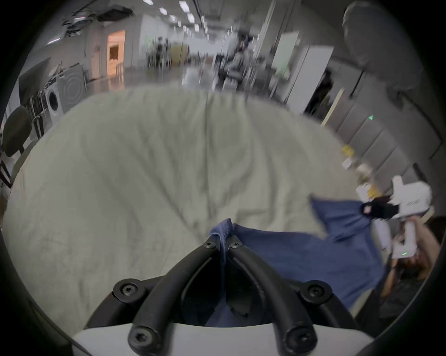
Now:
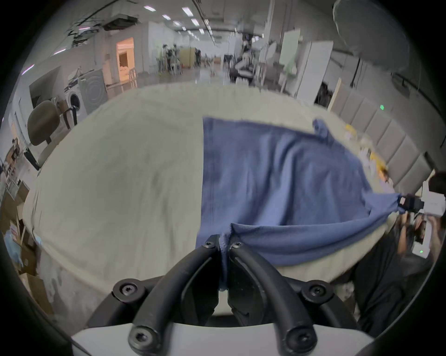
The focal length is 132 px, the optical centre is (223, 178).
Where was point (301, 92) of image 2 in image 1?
[292, 98]
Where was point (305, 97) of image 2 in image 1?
[296, 103]
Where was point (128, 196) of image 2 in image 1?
out of view
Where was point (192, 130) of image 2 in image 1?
[119, 197]
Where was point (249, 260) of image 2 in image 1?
on the gripper
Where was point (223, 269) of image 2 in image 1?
on the gripper
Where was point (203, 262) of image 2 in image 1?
on the gripper
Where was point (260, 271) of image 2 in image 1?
on the gripper
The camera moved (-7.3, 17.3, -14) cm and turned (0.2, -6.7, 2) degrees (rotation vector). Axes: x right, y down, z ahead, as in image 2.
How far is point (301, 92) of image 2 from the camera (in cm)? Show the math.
In image 1: (292, 98)
Lens distortion: too large to triangulate
Estimated depth ≈ 246.8 cm
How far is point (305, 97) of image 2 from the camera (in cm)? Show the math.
In image 1: (296, 103)
Lens distortion: too large to triangulate
Estimated depth ≈ 235.1 cm
